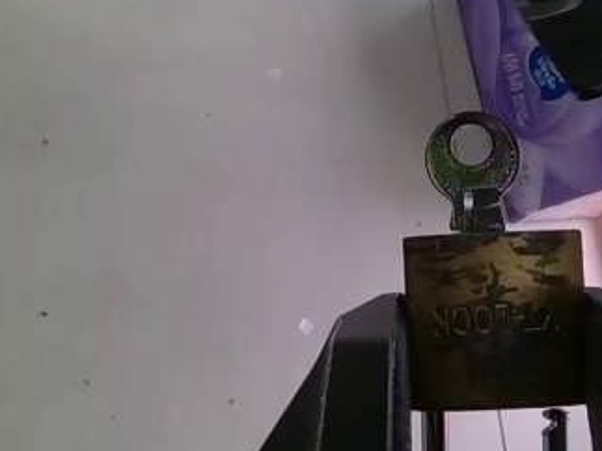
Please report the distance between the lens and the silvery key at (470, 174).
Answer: 0.11m
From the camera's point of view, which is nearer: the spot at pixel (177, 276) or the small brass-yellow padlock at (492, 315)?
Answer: The small brass-yellow padlock at (492, 315)
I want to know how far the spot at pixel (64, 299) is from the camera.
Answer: 0.21m
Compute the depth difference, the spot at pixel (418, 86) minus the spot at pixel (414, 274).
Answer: 0.27m
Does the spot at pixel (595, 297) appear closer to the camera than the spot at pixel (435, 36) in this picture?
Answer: Yes
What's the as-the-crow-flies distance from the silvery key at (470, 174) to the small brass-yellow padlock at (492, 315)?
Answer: 0.02m
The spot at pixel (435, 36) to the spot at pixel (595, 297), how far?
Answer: 0.32m
